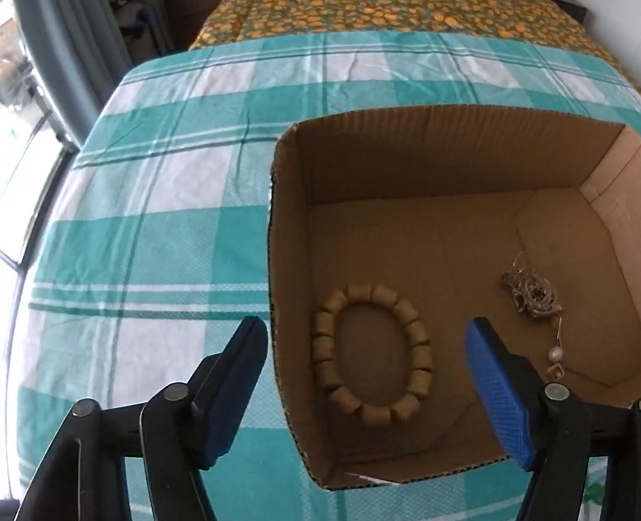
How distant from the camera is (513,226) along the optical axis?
25.3 centimetres

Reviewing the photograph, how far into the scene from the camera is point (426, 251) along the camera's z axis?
0.248 m

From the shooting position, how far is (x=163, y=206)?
292 millimetres

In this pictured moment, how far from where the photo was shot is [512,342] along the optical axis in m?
0.210

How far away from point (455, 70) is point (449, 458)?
0.422 metres

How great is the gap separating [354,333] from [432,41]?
432mm

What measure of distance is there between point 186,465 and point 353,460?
160 mm

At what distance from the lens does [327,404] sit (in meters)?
0.201

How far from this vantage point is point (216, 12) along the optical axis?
113.9 centimetres

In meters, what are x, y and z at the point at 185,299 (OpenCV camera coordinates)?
(-0.103, 0.031, 0.249)

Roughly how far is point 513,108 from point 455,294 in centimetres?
13.7

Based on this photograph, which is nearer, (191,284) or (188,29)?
(191,284)

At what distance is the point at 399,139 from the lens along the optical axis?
8.37 inches

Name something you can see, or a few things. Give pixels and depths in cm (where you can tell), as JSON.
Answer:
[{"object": "teal-and-white checked cloth", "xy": [154, 209], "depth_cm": 29.1}, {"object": "wooden bead bracelet", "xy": [373, 355]}]

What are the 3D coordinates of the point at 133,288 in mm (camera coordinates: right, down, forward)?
(-154, 26, 255)

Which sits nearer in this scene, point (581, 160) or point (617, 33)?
point (581, 160)

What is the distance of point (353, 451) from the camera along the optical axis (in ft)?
0.624

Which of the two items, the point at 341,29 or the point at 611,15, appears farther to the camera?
the point at 611,15
